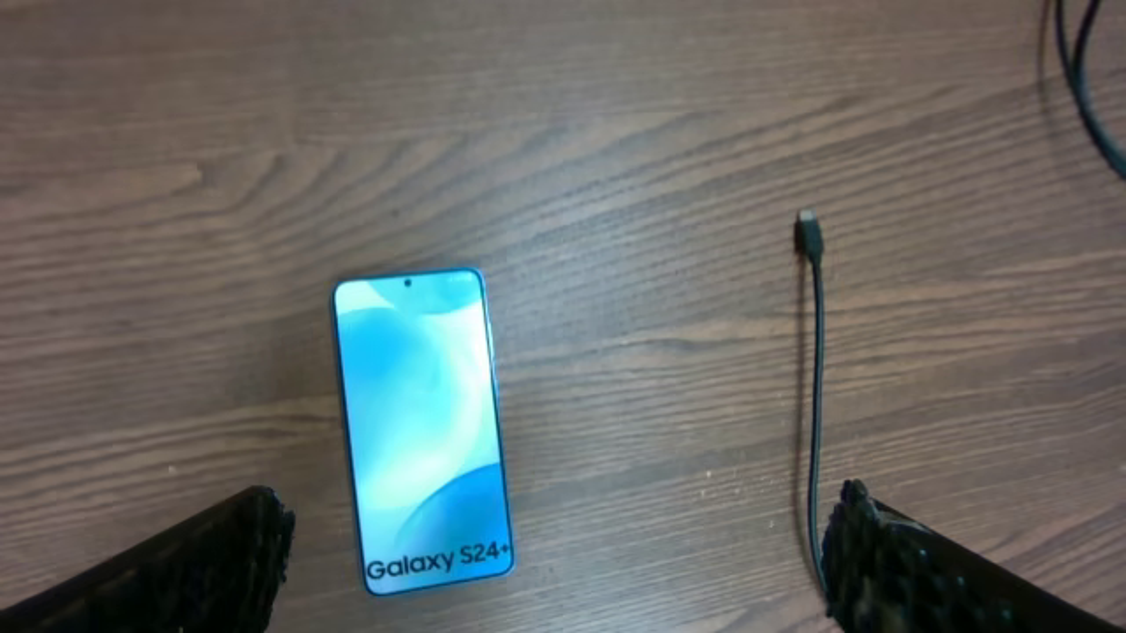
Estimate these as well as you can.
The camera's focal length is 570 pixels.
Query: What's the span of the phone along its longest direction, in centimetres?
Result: 15.5 centimetres
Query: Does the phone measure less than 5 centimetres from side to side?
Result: No
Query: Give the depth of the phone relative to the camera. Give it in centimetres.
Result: 28.5 centimetres
